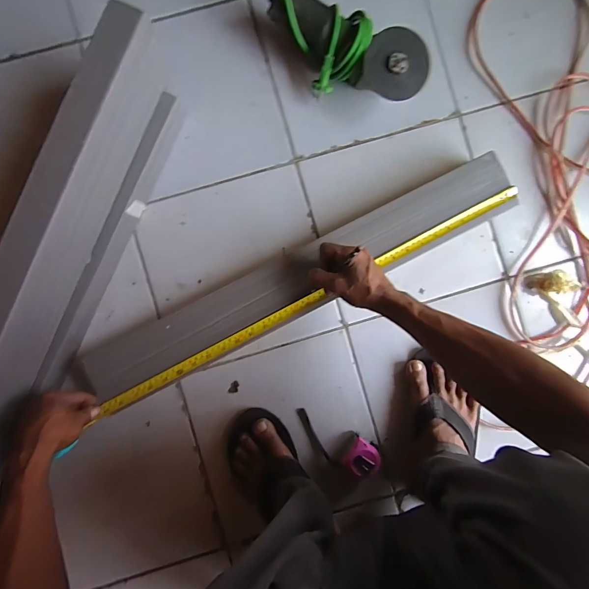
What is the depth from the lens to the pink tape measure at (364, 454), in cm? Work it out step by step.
Edge pixels: (347, 449), (378, 469)
Physical size across the line of sight ≈ 6.3 cm
Size in the image = √((378 - 347)² + (469 - 449)²) = 37 px
Focal length ≈ 340 px
Depth = focal length · physical size / size in the image = 340 · 6.3 / 37 = 57.9 cm
